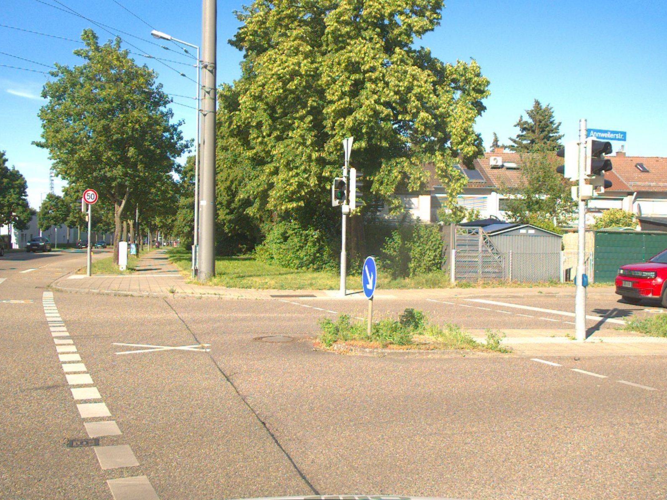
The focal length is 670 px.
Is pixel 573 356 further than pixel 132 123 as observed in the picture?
No

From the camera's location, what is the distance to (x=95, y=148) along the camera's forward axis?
3549cm

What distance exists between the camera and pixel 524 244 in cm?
2247

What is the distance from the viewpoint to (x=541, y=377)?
7.95 meters

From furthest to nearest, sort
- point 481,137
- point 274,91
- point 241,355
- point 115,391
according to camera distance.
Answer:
point 481,137
point 274,91
point 241,355
point 115,391

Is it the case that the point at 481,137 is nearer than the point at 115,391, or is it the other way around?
the point at 115,391

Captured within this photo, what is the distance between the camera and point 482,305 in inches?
648

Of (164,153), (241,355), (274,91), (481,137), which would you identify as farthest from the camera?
(164,153)

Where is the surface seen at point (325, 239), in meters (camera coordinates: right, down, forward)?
(-0.36, -0.46, 31.12)

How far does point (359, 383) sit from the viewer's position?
7.31 m

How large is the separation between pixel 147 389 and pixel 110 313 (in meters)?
7.14

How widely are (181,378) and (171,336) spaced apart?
3268 mm

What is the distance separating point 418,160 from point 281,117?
5.12 m

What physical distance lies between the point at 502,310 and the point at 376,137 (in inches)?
293

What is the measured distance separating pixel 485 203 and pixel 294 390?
42.4 meters

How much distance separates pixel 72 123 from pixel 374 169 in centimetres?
2506

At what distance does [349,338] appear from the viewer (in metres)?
9.75

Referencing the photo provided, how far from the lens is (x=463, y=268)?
2167 centimetres

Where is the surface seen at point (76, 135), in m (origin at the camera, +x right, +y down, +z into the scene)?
(-14.30, -6.08, 37.24)

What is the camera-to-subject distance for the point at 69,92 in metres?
36.0

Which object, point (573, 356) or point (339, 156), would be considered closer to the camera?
point (573, 356)

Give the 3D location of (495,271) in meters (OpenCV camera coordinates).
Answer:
(5.30, 0.68, 22.04)

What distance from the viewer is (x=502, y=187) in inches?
1532
